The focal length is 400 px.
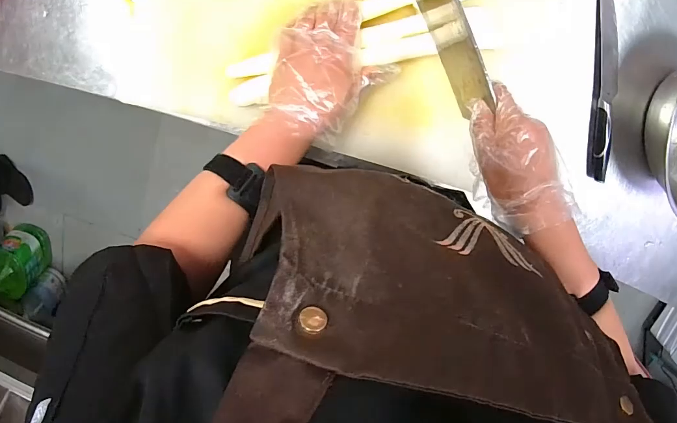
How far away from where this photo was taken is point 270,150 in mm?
343

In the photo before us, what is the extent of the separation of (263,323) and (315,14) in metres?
0.312

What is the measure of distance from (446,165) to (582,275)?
0.721 feet

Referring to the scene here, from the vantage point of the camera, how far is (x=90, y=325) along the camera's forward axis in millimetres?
190

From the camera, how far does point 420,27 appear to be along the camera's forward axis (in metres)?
0.390

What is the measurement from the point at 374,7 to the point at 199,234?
0.933ft

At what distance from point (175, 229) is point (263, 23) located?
24.2 centimetres

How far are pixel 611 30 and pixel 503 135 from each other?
1.102 feet

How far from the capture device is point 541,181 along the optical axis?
0.281 m

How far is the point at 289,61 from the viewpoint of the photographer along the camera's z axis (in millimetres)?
361

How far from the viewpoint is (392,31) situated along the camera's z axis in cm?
39.2

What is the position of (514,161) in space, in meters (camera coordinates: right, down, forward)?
(0.136, -0.040, 0.287)

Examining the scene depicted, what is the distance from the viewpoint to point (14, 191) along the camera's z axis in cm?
118.2

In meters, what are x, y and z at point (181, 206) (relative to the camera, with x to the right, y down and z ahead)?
(-0.128, -0.005, 0.309)

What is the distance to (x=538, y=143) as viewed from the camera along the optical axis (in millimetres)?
286

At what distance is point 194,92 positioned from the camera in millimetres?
419

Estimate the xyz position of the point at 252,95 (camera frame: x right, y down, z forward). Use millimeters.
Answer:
(-89, -121, 396)
